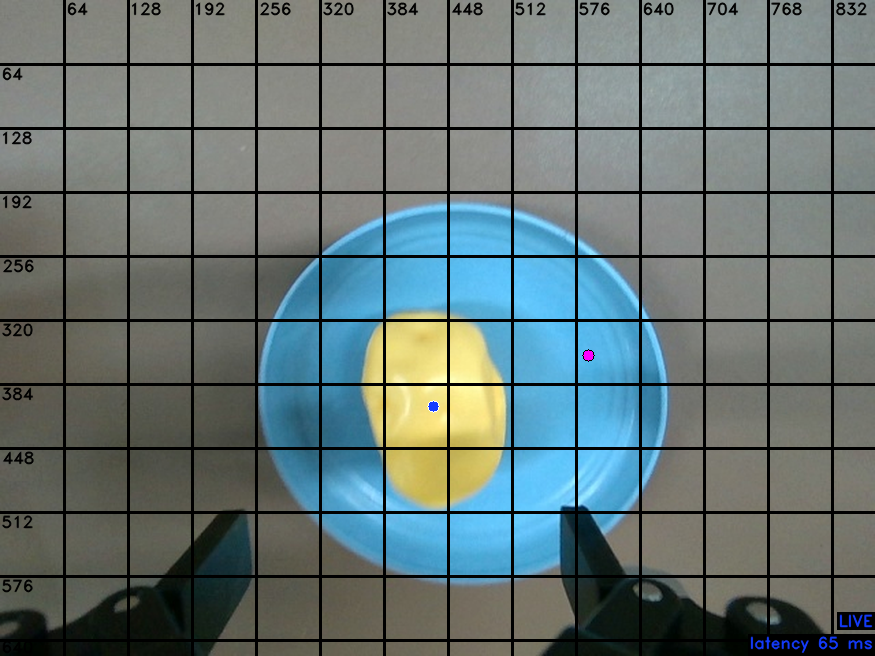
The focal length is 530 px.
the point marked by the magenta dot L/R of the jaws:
right
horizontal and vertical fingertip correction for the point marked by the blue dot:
9 mm to the right / 17 mm up
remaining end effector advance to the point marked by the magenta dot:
105 mm
